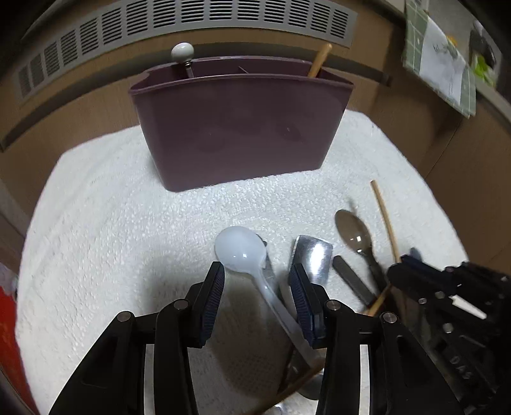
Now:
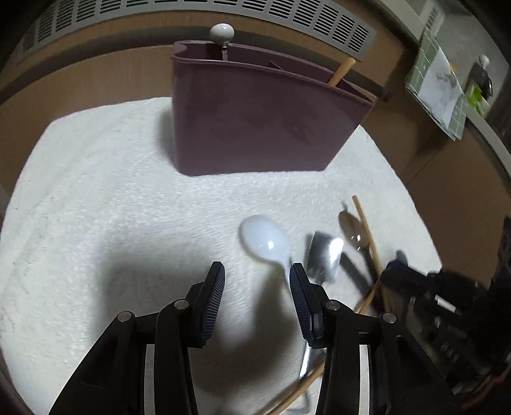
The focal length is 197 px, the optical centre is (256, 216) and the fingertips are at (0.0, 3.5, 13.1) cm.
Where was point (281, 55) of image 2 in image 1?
[251, 58]
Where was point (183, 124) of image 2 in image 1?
[158, 145]
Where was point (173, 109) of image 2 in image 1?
[144, 134]
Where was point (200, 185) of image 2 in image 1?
[184, 200]
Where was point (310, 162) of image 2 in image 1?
[302, 161]
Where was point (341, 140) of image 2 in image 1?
[329, 133]
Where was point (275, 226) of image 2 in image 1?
[249, 236]
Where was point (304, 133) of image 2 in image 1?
[289, 132]
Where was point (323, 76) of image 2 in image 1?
[301, 69]
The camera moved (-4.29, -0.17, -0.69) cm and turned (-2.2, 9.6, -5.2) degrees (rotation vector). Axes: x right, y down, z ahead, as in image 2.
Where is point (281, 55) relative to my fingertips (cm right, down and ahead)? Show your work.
In image 1: (251, 58)
Lens distortion: too large to triangulate
Depth ≈ 15.3 cm
Right of the camera ≈ 2.7 cm
Down from the camera ≈ -16.7 cm
Offset = (right, down, depth) - fingertips = (2.7, -16.7, 15.3) - (0.0, 3.5, 13.1) = (2.7, -20.2, 2.2) cm
If I closed now, would that point be between the fingertips? no
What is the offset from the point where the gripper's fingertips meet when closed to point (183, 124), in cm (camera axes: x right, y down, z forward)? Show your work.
In image 1: (158, 145)
Lens distortion: too large to triangulate
Depth ≈ 12.4 cm
Right of the camera ≈ -5.2 cm
Down from the camera ≈ -6.6 cm
Offset = (right, down, depth) - fingertips = (-5.2, -6.6, 12.4) - (0.0, 3.5, 13.1) = (-5.2, -10.1, -0.7) cm
If I closed now, would that point be between the fingertips? no
